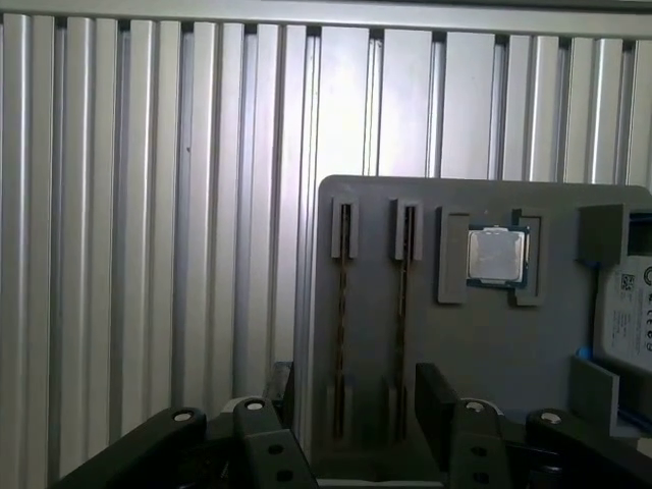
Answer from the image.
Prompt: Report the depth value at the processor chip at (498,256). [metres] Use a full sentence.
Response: The z-distance from the camera to the processor chip at (498,256) is 0.237 metres.

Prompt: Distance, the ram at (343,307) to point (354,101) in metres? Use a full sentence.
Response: The distance of the ram at (343,307) from point (354,101) is about 0.127 metres.

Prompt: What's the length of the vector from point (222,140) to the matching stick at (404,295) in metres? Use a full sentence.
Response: The Euclidean distance from point (222,140) to the matching stick at (404,295) measures 0.148 metres.

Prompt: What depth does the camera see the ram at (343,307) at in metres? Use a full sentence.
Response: The range from the camera to the ram at (343,307) is 0.246 metres.

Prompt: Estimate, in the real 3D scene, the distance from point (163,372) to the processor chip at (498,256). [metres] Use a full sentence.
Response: distance from point (163,372) to the processor chip at (498,256) is roughly 0.220 metres

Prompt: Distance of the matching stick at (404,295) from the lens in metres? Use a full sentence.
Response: From the look of it, the matching stick at (404,295) is 0.242 metres from the camera.

